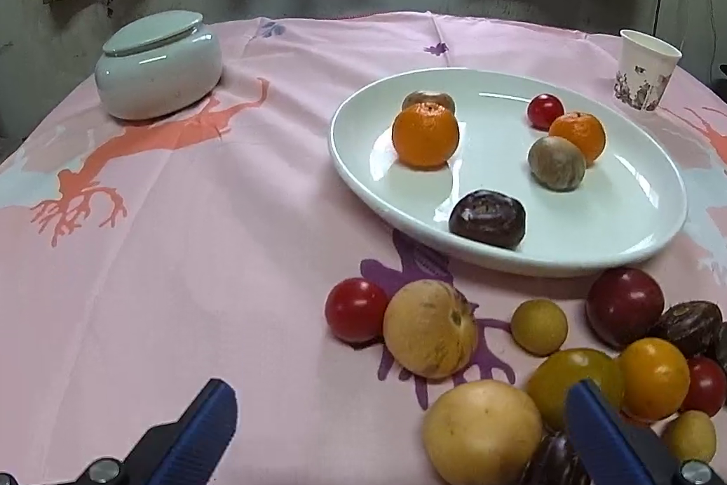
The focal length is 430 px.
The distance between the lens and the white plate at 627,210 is 273mm.
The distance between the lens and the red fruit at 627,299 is 187mm.
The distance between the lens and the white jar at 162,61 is 320mm.
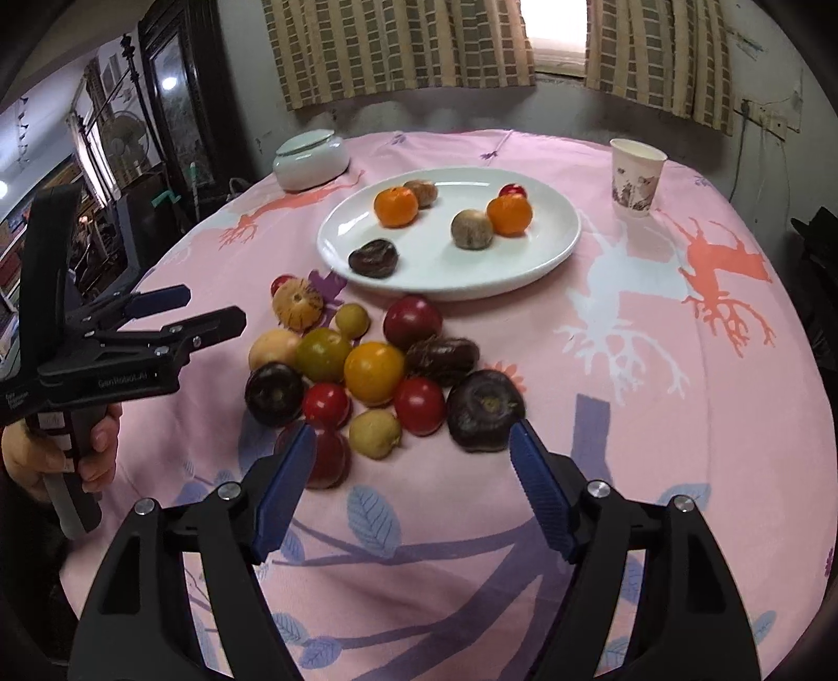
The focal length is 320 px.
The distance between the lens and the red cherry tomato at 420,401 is 173mm.
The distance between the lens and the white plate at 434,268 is 274mm.
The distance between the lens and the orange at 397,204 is 309mm.
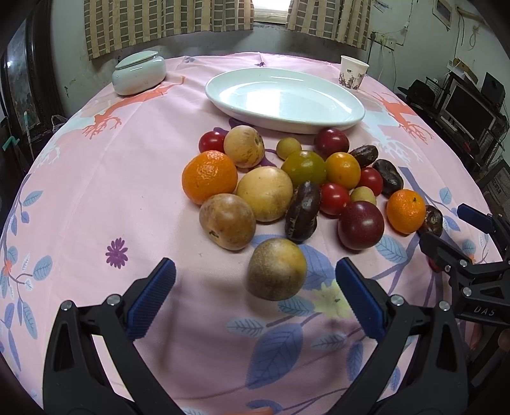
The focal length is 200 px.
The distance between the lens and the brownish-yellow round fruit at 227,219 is 120mm.
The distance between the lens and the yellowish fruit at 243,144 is 171mm.
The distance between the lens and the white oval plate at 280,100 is 294mm.
